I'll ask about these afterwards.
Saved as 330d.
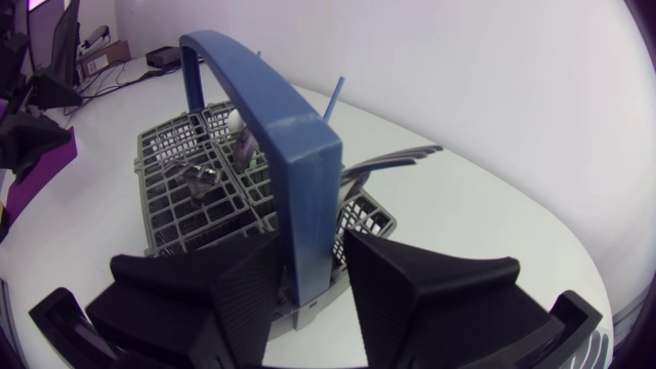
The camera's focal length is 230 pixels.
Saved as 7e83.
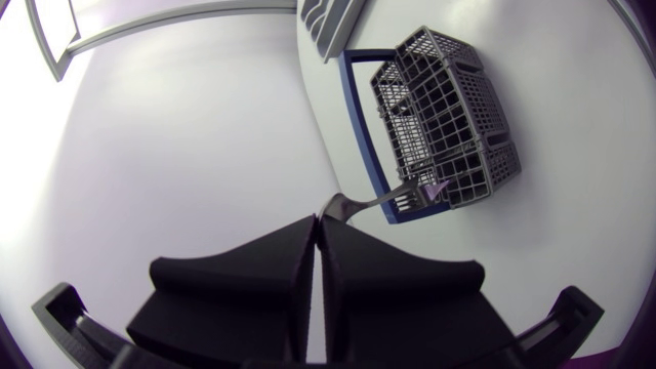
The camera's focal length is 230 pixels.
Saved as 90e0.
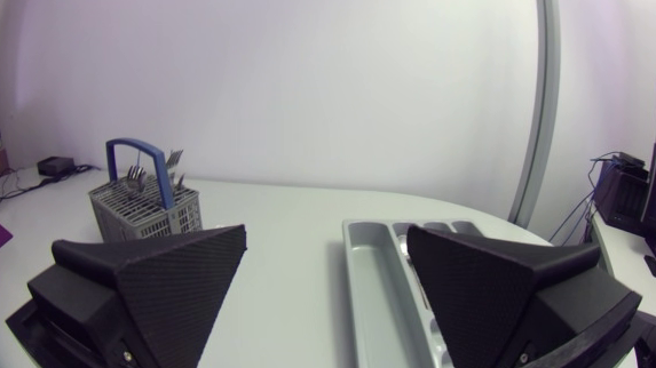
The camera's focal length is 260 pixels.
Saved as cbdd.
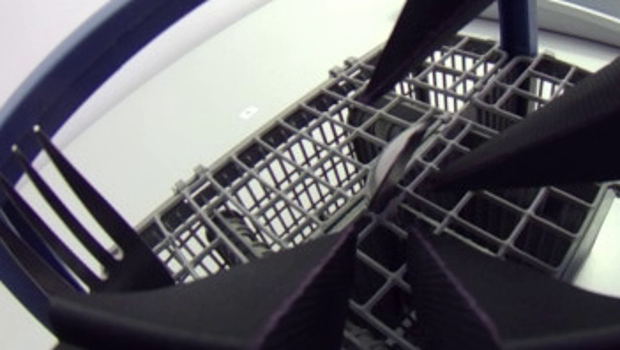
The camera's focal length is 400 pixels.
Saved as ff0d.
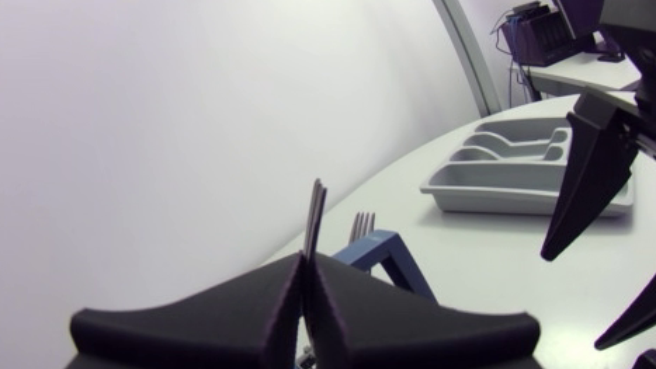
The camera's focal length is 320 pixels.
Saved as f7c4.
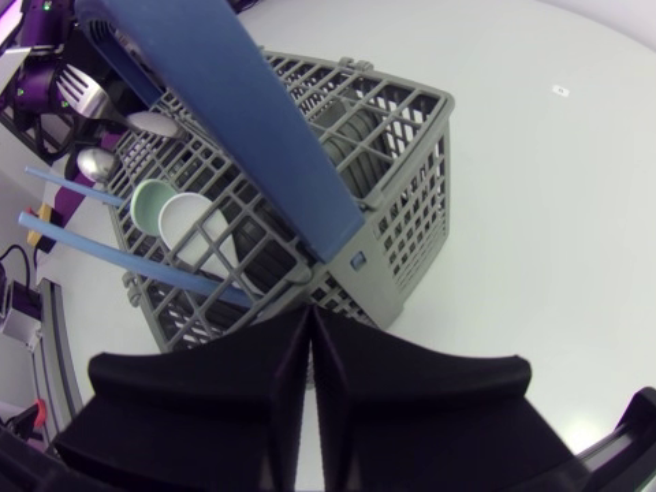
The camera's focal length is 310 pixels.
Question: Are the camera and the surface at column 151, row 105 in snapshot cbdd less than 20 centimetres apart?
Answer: no

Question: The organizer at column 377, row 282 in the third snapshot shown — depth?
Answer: 40.9 centimetres

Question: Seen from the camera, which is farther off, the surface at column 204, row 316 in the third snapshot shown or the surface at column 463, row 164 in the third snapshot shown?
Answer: the surface at column 463, row 164 in the third snapshot shown

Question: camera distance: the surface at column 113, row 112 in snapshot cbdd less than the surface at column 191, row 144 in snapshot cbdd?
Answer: no

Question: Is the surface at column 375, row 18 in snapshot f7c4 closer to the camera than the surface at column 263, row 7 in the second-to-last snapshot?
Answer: yes

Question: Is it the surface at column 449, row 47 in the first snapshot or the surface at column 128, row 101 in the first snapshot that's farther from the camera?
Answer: the surface at column 128, row 101 in the first snapshot

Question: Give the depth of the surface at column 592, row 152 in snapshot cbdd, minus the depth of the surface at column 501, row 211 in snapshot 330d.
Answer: -25.1 centimetres

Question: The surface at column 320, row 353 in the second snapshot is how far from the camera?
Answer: 57.1 centimetres

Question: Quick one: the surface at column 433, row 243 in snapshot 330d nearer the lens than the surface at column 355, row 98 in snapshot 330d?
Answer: yes

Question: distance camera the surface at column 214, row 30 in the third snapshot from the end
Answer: 66.6 centimetres

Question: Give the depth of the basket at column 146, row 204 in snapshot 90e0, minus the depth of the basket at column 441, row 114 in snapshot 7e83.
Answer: 10.5 centimetres

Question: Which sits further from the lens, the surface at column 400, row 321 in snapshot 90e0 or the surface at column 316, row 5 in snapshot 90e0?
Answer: the surface at column 316, row 5 in snapshot 90e0

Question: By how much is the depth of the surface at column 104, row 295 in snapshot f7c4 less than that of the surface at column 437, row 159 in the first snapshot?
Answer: 8.6 centimetres

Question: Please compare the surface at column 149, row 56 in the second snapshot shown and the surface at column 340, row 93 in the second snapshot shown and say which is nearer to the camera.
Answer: the surface at column 340, row 93 in the second snapshot shown

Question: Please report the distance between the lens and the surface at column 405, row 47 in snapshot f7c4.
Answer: 32.8 centimetres

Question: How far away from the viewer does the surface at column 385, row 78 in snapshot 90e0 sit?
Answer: 68.8 centimetres

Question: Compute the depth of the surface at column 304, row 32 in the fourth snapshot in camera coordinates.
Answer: 54.9 centimetres

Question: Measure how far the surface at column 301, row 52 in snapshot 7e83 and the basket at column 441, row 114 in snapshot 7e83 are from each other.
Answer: 84.4 centimetres

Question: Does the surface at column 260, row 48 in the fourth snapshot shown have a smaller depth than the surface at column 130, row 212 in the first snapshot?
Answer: no

